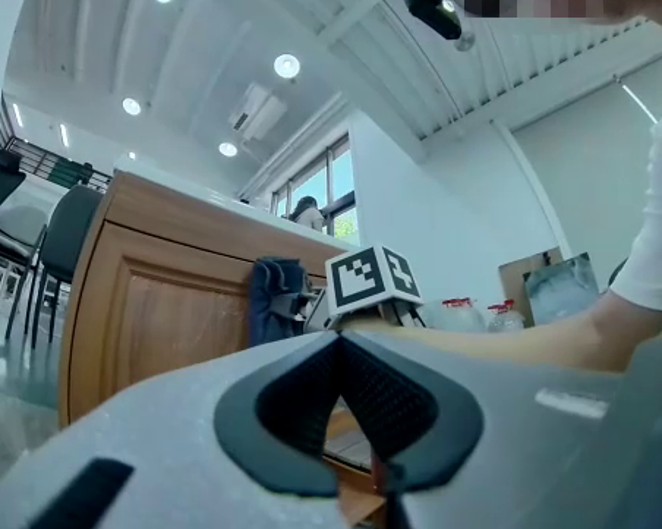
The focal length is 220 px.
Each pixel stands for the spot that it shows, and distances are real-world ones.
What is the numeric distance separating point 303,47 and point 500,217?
2559 millimetres

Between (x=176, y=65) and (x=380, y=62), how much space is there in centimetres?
576.1

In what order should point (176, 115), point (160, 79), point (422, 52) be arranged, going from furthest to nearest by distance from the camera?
point (176, 115)
point (160, 79)
point (422, 52)

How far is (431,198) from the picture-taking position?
262.4 centimetres

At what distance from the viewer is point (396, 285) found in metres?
0.205

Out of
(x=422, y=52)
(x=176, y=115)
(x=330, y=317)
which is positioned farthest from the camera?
(x=176, y=115)

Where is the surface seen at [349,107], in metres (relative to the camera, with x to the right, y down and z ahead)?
(0.417, -3.489, 4.156)

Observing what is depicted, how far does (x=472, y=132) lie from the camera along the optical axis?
2.229m

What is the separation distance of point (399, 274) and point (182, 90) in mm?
7537

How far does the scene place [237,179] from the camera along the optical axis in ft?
23.199

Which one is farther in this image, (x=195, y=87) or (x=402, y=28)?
(x=195, y=87)

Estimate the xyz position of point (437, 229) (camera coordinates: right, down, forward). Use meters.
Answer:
(1.301, -0.403, 2.524)

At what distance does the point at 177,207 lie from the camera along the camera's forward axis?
266 mm

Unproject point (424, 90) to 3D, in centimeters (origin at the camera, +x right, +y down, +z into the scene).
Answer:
(108.2, -195.0, 191.8)

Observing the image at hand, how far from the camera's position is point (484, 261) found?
6.794 ft

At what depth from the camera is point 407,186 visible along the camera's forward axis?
2.915 metres

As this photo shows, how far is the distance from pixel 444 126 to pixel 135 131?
321.79 inches

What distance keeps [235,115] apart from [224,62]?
137.2 centimetres

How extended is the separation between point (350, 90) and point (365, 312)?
2.344 m

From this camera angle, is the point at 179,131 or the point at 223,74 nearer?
the point at 223,74

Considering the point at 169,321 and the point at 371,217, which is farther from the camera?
the point at 371,217

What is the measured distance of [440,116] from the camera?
2265mm

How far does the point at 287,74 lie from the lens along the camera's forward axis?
3545 millimetres
